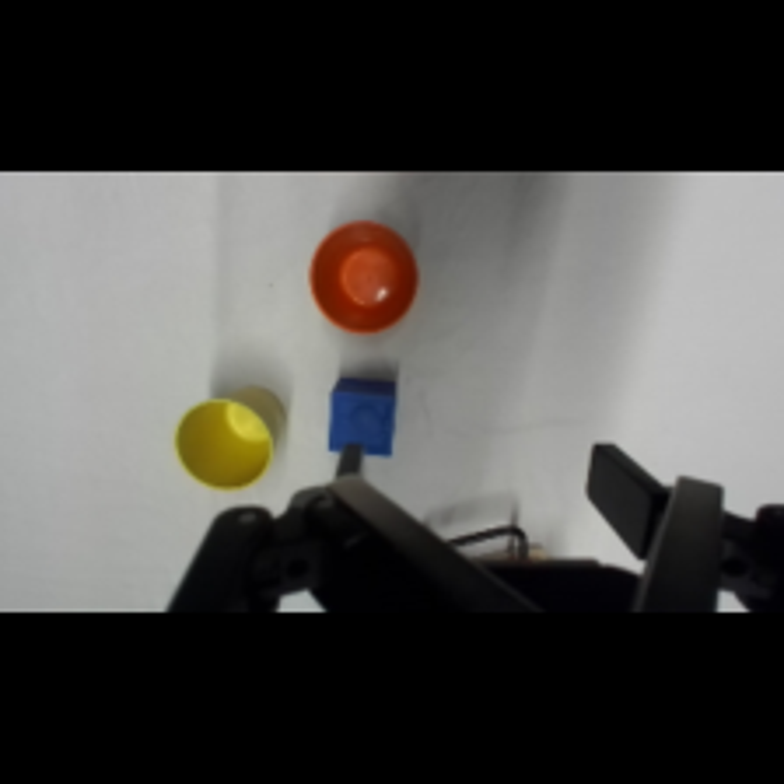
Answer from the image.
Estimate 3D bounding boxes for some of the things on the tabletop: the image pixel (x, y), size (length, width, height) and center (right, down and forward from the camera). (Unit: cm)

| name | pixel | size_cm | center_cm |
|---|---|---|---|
| blue block | [362, 407] | [6.4, 5.7, 4.9] | [-2.7, 2.0, 40.1] |
| orange bowl | [365, 278] | [8.3, 8.2, 5.9] | [-2.1, -9.8, 36.6] |
| yellow cup | [229, 442] | [8.5, 7.8, 8.1] | [-14.1, 3.5, 38.7] |

